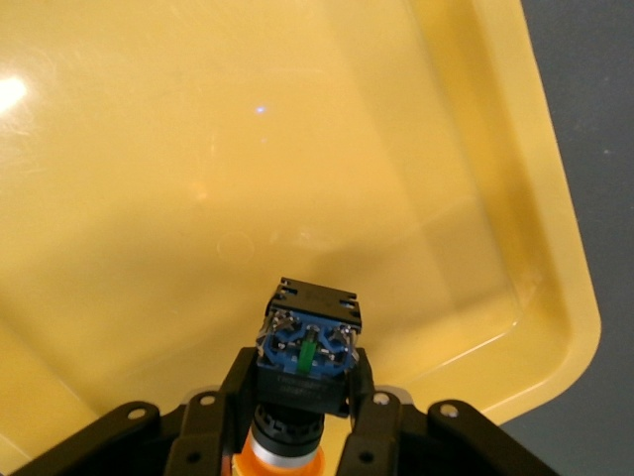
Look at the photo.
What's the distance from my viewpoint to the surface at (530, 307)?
Approximately 7.6 inches.
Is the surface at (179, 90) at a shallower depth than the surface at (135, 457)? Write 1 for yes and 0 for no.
0
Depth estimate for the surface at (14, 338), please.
The surface at (14, 338) sits about 6.7 inches away.
